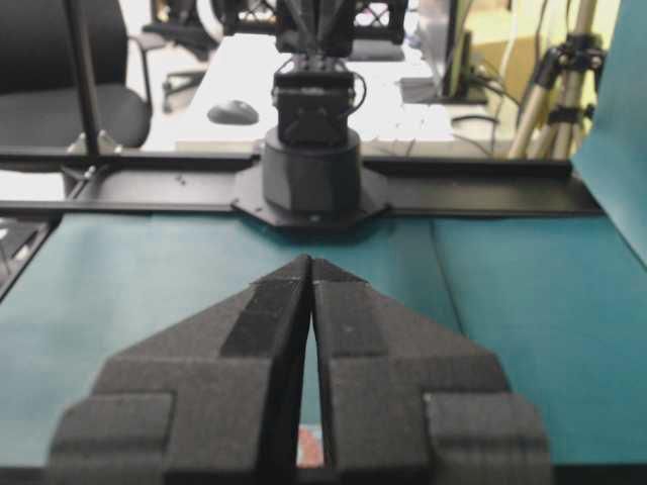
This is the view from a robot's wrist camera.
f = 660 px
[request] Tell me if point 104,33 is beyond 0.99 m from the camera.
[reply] yes
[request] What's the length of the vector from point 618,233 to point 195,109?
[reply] around 0.694 m
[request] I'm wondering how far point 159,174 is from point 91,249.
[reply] around 0.183 m
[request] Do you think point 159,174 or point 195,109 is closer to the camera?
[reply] point 159,174
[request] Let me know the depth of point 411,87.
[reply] around 1.221 m
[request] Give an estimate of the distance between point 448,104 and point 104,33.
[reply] around 0.877 m
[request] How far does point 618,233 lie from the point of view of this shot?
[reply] around 0.736 m
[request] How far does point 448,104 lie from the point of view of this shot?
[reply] around 1.222 m
